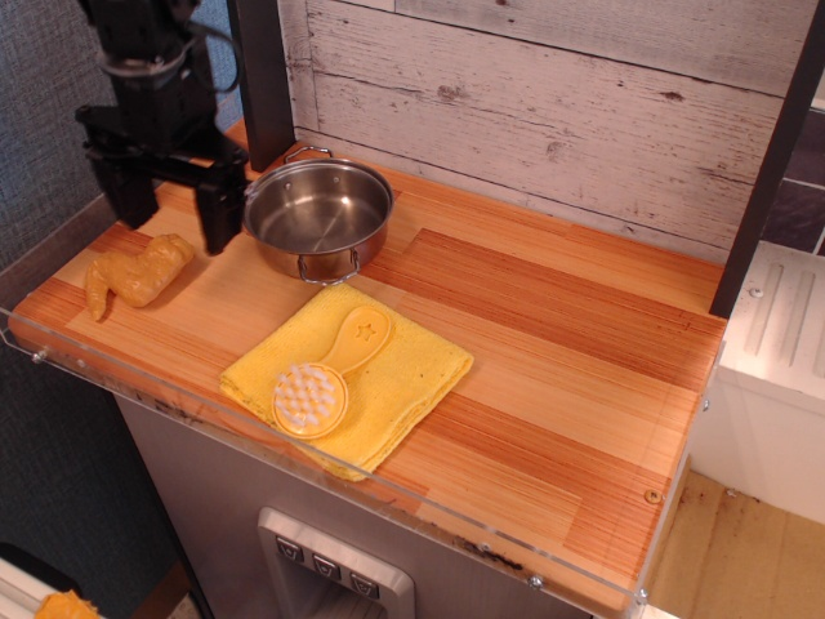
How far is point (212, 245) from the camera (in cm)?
43.1
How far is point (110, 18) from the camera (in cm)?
35.0
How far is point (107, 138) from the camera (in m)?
0.418
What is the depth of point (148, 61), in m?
0.364
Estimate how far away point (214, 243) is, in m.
0.428
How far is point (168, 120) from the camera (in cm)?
38.5
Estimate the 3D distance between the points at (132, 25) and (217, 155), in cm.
7.1
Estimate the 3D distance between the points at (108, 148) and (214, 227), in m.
0.070
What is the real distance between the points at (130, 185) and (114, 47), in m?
0.096
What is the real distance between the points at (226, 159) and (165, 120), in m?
0.034
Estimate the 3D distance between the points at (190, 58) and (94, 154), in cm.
7.8
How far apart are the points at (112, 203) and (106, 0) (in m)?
0.126
